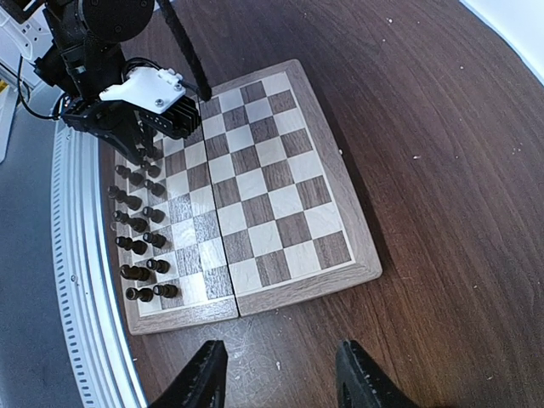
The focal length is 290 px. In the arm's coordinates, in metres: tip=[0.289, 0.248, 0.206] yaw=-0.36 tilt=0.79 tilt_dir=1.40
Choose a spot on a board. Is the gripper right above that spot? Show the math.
Board: at (265, 229)
Where the gripper would land: (316, 322)
Gap right in the image ≈ -0.045 m
Gap up in the image ≈ 0.094 m
Image right, in the arm's axes = (cos(yaw), sin(yaw)) = (cos(-0.36), sin(-0.36)) = (0.936, -0.352)
Image up, in the arm's axes = (-sin(yaw), cos(yaw)) = (0.352, 0.936)
Move = gap right × image right + gap up × image up = -0.045 × (0.936, -0.352) + 0.094 × (0.352, 0.936) = (-0.009, 0.104) m
Target = tip + move = (0.289, 0.248) + (-0.009, 0.104) = (0.280, 0.352) m
Distance to move = √((-0.009)² + 0.104²) = 0.104 m
Lined up (within 0.02 m)? 0.104 ≥ 0.02, so no
